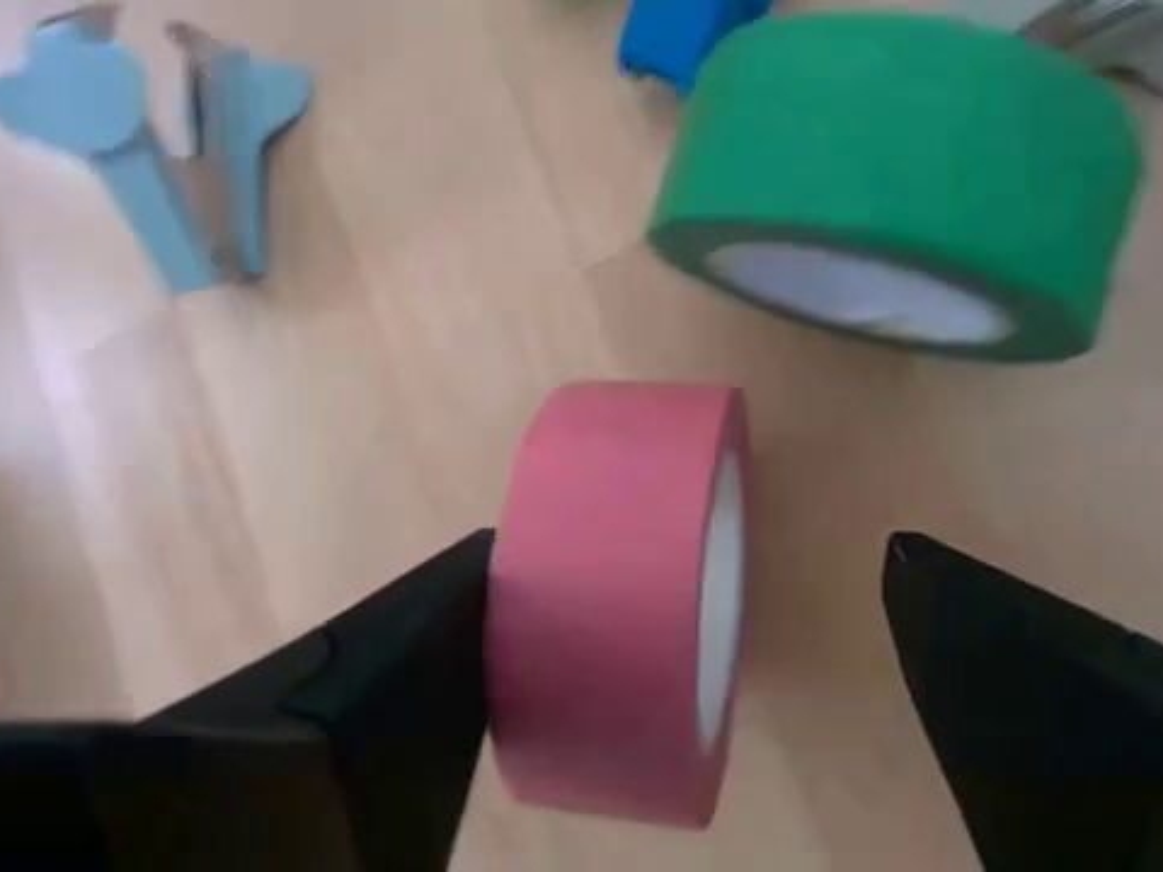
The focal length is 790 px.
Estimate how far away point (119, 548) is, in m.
0.19
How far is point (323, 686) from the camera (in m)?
0.06
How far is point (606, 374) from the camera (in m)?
0.15
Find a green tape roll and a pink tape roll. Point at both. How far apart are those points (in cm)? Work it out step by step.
Green tape roll: pixel (904, 180), depth ≈ 8.3 cm
Pink tape roll: pixel (616, 594), depth ≈ 8.7 cm
Gap in the image plane ≈ 5.4 cm
Depth gap = 8.7 - 8.3 = 0.4 cm
Total distance = sqrt(gap in the image plane^2 + depth gap^2) = sqrt(5.4^2 + 0.4^2) = 5.4 cm
